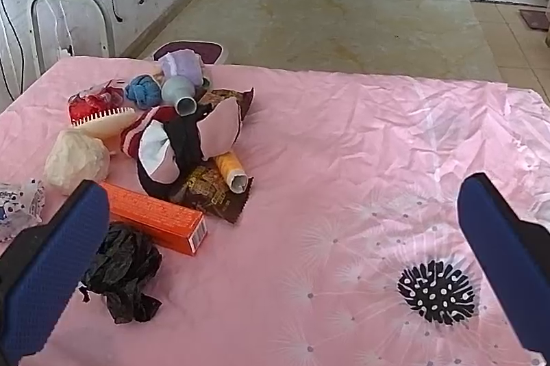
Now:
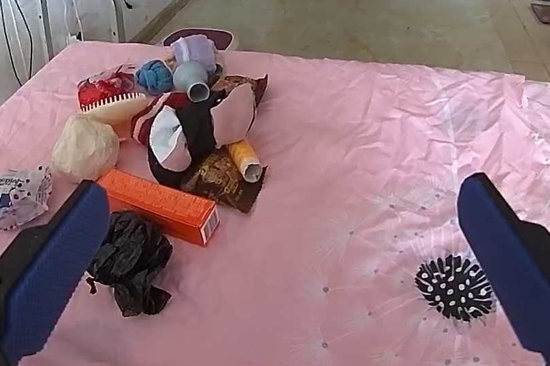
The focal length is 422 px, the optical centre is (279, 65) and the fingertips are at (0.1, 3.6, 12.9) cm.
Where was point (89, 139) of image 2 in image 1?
[80, 153]
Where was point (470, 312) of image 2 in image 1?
[452, 316]
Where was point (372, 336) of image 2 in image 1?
[355, 340]
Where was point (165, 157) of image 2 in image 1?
[154, 169]
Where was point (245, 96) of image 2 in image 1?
[231, 110]
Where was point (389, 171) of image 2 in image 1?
[372, 180]
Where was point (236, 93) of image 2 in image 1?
[222, 106]
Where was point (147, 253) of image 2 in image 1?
[137, 262]
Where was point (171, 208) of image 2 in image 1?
[159, 219]
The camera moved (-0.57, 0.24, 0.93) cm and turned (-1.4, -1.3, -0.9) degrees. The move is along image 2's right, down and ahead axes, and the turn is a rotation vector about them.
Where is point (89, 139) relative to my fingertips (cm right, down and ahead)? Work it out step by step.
Match in image 1: (80, 153)
Lens distortion: too large to triangulate
Depth ≈ 29.7 cm
Right of the camera ≈ -14.6 cm
Down from the camera ≈ 5.8 cm
Offset = (right, down, depth) − fingertips = (-14.6, 5.8, 29.7) − (0.1, 3.6, 12.9) = (-14.7, 2.2, 16.8) cm
Between the fingers? no
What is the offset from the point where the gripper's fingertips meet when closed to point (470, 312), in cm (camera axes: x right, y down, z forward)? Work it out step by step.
Match in image 1: (452, 316)
Lens distortion: too large to triangulate
Depth ≈ 19.4 cm
Right of the camera ≈ 11.0 cm
Down from the camera ≈ 14.3 cm
Offset = (right, down, depth) − fingertips = (11.0, 14.3, 19.4) − (0.1, 3.6, 12.9) = (10.9, 10.7, 6.5) cm
Between the fingers? no
